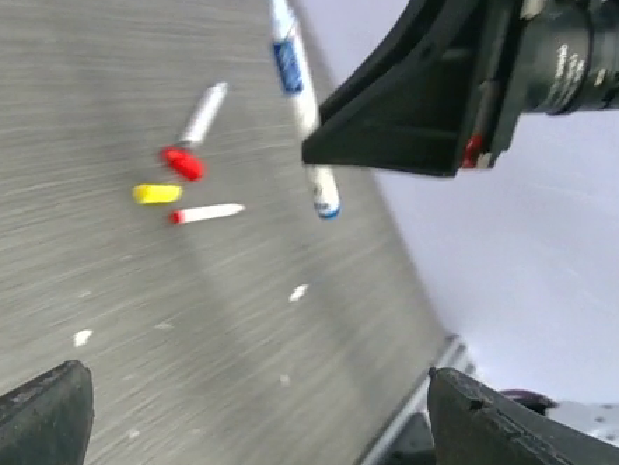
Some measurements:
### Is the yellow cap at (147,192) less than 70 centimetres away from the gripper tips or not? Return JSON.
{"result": true}

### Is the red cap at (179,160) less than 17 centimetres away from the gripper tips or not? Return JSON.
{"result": false}

